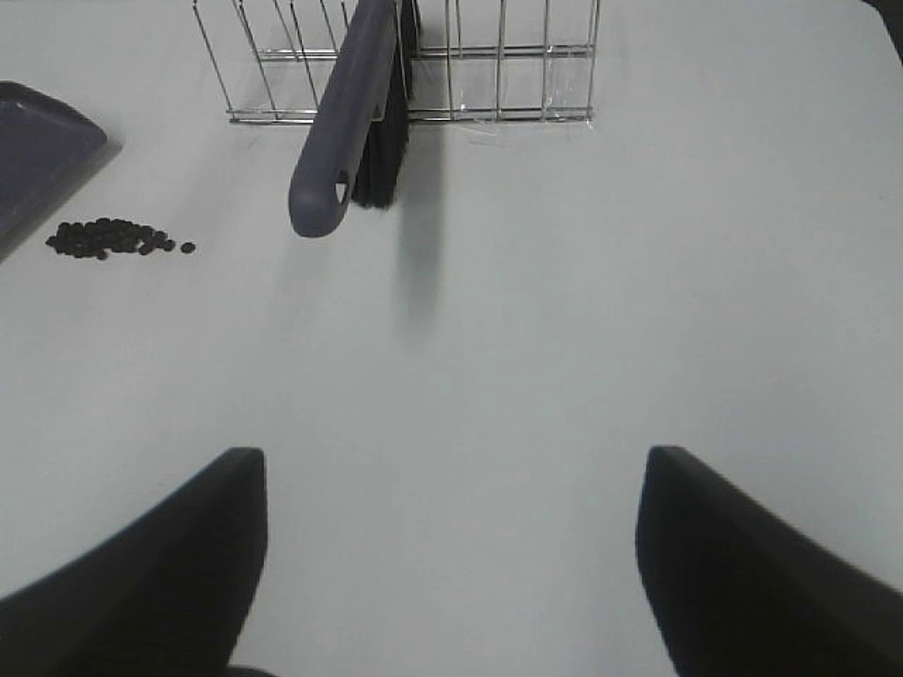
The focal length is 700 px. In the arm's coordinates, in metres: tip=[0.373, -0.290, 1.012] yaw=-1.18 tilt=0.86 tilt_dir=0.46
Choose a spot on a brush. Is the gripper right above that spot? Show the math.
Brush: pixel (346, 129)
Going straight down, the gripper lands at: (481, 632)
Gap right in the picture ≈ -0.065 m
Gap up in the picture ≈ 0.240 m
Picture right, in the arm's axes = (cos(yaw), sin(yaw)) = (cos(-1.18), sin(-1.18)) = (0.381, -0.925)
Picture up, in the arm's axes = (-sin(yaw), cos(yaw)) = (0.925, 0.381)
Move = gap right × picture right + gap up × picture up = -0.065 × (0.381, -0.925) + 0.240 × (0.925, 0.381) = (0.197, 0.152) m
Goal = tip + move = (0.373, -0.290) + (0.197, 0.152) = (0.570, -0.138) m
Distance to move = √(0.197² + 0.152²) = 0.249 m
Lined up (within 0.02 m)? 0.249 ≥ 0.02, so no
